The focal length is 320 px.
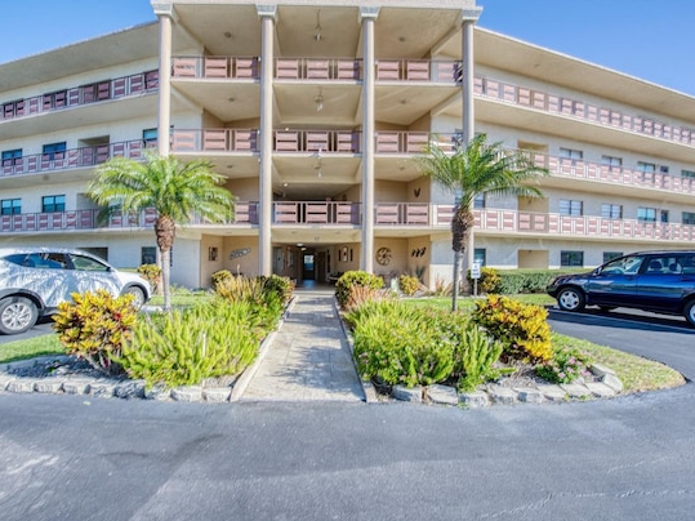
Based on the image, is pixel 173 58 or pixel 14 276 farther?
pixel 173 58

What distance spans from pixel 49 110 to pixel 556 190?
29850mm

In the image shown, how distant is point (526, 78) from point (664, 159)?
520 inches

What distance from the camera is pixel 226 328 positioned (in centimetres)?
504

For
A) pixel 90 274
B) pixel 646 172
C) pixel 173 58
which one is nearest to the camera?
pixel 90 274

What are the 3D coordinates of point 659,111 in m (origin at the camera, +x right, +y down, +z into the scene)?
(21.69, -10.40, 24.42)

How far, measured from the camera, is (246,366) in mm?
5056

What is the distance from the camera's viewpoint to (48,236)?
18103mm

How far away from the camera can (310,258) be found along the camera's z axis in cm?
2758

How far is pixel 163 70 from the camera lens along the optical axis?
14259 millimetres

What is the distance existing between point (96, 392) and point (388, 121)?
18.8 meters

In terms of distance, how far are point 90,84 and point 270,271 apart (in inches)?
574

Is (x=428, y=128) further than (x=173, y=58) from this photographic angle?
Yes

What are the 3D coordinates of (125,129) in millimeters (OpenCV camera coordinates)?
(-12597, -7381, 17485)

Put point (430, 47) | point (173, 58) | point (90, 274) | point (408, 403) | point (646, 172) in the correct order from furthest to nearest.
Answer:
1. point (646, 172)
2. point (430, 47)
3. point (173, 58)
4. point (90, 274)
5. point (408, 403)

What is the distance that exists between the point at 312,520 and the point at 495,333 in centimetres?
415

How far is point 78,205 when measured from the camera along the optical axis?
1812 cm

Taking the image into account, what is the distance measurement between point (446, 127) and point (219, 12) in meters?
12.4

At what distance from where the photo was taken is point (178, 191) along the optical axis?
9273mm

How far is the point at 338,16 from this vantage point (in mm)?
15387

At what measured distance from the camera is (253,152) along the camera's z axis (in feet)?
49.2

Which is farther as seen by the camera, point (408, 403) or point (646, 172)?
point (646, 172)

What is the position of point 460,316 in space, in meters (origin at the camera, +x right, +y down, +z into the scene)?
(2.43, 1.23, 7.27)
